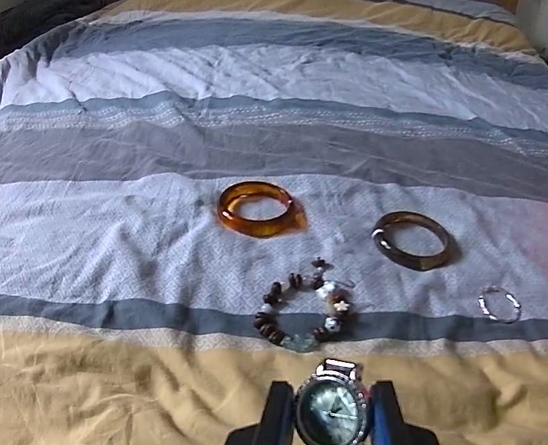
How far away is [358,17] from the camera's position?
1.25 meters

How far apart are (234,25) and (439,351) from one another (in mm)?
1063

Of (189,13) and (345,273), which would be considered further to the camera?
(189,13)

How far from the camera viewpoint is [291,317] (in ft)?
1.01

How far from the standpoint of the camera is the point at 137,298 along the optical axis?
0.32 meters

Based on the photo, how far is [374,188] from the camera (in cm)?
44.0

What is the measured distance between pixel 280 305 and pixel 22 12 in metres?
1.88

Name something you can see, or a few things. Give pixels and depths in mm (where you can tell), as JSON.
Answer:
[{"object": "amber bangle", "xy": [260, 211]}, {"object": "twisted silver hoop", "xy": [499, 305]}, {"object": "striped bed cover", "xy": [63, 232], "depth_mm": 381}, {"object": "brown bangle", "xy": [412, 240]}, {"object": "beaded bracelet", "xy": [305, 315]}, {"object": "silver watch", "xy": [332, 417], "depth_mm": 100}]

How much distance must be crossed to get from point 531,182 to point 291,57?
563 mm

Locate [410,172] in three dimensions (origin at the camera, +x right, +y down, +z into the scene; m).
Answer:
(0.158, -0.061, 0.478)

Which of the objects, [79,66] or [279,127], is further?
[79,66]

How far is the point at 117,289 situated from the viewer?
32.4cm

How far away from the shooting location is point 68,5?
1516 mm

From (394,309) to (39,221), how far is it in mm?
356

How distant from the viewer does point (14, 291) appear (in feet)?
1.05

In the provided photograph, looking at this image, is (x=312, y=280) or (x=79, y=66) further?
(x=79, y=66)

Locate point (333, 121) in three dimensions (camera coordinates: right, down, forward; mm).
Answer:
(82, -145, 594)

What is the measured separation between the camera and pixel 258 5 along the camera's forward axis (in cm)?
125.5
